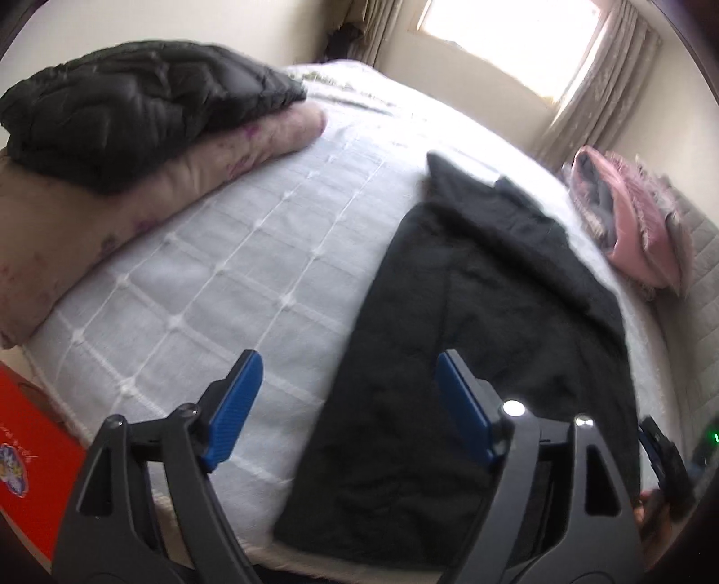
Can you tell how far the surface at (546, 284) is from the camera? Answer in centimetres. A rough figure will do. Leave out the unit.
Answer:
38
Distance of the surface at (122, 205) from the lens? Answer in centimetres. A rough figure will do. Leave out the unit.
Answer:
19
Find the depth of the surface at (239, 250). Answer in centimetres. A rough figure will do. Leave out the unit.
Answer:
27
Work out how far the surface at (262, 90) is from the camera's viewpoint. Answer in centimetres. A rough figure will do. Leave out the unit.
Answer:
27
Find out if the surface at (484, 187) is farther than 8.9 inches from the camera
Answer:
yes
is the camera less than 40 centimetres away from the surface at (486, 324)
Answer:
yes
